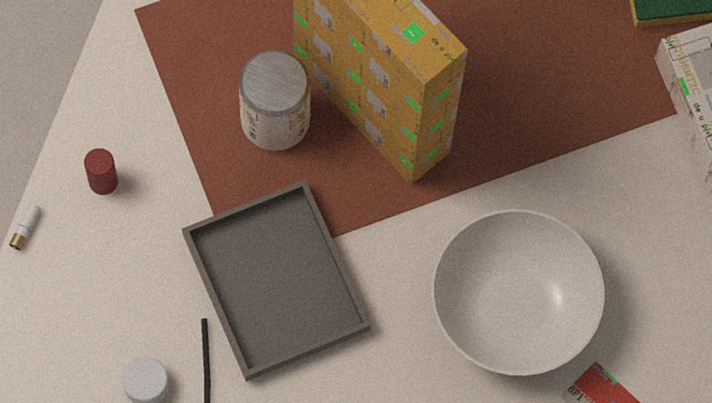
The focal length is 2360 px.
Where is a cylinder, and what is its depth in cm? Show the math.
Location: (101, 171)
Edges: (86, 175), (115, 168)
Span in the image = sqrt((115 - 86)^2 + (175 - 168)^2) = 30 px
Real span ≈ 3.0 cm
Depth = focal length * real span / span in the image = 2360 * 3.0 / 30 = 236.0 cm
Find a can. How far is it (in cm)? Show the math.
Location: (274, 100)
Edges: (239, 100), (310, 100)
Span in the image = 310 - 239 = 71 px
Real span ≈ 7.3 cm
Depth = focal length * real span / span in the image = 2360 * 7.3 / 71 = 242.6 cm
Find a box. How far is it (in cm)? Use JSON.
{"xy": [385, 73], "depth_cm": 231.9}
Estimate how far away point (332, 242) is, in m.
2.470
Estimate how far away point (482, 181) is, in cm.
251.8
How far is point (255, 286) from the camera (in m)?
2.470
